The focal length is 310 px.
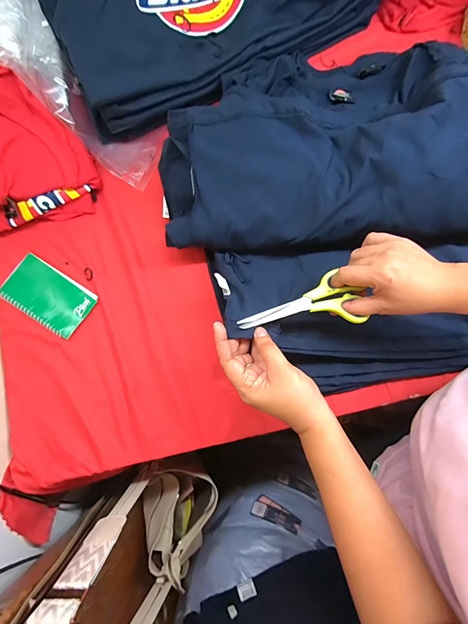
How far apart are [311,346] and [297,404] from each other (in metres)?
0.127

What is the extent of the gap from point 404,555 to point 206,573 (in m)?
0.562

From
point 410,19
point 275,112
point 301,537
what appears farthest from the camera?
point 301,537

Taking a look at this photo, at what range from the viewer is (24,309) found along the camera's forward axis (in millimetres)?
481

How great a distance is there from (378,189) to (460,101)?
14.4 cm

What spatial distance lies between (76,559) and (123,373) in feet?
0.758

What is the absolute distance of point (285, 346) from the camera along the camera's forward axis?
1.414 ft

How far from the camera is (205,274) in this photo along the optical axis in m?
0.502

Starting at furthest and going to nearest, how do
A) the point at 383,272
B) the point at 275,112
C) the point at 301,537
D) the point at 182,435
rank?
the point at 301,537 > the point at 182,435 > the point at 275,112 > the point at 383,272

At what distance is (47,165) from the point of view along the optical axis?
46.8 centimetres

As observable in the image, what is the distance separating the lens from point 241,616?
1.890 feet

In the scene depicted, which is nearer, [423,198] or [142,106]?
[423,198]

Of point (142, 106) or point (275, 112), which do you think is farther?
point (142, 106)

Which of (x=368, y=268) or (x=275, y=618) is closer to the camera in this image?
(x=368, y=268)

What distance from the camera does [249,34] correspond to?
507 mm

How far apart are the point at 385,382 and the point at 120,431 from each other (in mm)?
416

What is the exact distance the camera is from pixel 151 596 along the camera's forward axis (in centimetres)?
49.8

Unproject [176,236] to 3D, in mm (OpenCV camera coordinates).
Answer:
(-82, -107, 436)

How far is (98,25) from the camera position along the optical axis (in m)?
0.419

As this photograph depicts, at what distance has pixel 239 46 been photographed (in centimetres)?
50.2

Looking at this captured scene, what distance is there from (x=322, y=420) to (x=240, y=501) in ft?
2.056

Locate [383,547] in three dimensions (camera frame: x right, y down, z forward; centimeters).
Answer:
(14.3, 22.6, 29.3)

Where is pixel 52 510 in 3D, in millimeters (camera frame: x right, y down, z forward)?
(-315, 345, 530)
